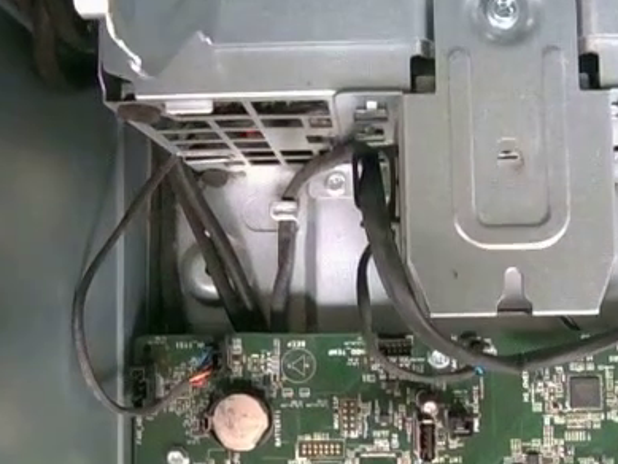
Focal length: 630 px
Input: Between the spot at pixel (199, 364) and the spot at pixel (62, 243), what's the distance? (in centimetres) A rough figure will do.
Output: Roughly 7 centimetres in a straight line.
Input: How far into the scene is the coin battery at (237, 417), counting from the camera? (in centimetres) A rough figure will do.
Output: I'd say 22 centimetres.
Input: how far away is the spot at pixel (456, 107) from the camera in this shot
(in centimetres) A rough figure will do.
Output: The camera is 15 centimetres from the spot at pixel (456, 107).
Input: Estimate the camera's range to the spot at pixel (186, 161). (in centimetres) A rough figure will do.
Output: Its depth is about 23 centimetres.
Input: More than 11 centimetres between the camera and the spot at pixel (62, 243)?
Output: yep
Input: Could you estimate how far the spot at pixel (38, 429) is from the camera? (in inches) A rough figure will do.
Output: Roughly 7 inches from the viewpoint.
